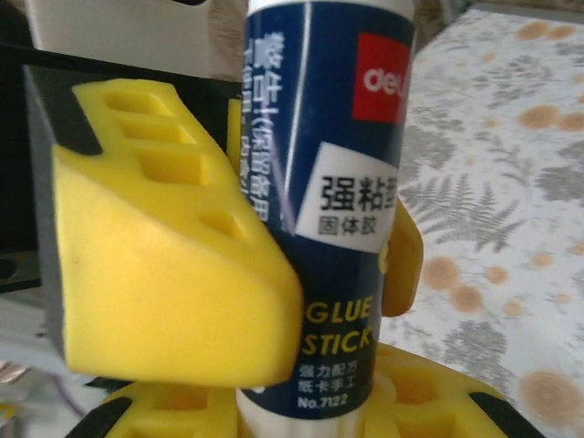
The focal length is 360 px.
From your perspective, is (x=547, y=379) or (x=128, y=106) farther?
(x=547, y=379)

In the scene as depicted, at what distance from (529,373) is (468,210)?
18.6 cm

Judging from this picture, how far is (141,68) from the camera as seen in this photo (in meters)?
0.098

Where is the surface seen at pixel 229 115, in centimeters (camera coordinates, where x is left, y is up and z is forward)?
(1.7, 2.7, 9.3)

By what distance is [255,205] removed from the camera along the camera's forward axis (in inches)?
2.00

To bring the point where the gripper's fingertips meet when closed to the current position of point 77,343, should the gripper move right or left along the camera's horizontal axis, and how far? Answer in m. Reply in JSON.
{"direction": "left", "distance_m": 0.033}

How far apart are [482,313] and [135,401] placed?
1.212 feet

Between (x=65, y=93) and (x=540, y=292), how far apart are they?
40.0 centimetres

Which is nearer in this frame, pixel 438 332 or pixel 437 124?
pixel 438 332

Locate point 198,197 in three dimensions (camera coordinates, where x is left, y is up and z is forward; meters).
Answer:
(0.013, 0.003, 0.050)

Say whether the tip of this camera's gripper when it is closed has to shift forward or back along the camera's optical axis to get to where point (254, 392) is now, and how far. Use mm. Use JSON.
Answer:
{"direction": "back", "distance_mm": 39}

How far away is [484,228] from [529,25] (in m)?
0.365

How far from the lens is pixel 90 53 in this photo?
10.3 cm

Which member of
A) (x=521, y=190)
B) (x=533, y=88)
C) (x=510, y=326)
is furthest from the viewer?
(x=533, y=88)

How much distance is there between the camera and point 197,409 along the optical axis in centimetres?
6.2

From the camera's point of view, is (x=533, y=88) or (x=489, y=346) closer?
(x=489, y=346)

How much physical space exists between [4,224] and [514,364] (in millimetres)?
378

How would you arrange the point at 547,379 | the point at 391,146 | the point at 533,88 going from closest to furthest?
the point at 391,146
the point at 547,379
the point at 533,88

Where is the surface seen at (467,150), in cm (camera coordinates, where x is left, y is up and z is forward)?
(-23.0, 9.1, 47.1)

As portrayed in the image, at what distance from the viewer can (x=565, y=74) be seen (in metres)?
0.456

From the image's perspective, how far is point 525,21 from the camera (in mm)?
546

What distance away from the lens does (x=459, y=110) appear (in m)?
0.518

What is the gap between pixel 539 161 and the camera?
409 millimetres

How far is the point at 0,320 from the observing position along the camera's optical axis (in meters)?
0.339

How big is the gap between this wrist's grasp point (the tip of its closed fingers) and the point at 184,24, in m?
0.109

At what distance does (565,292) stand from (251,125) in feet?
1.267

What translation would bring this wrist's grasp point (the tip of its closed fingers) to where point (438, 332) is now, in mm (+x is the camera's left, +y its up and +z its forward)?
(-148, -82, 273)
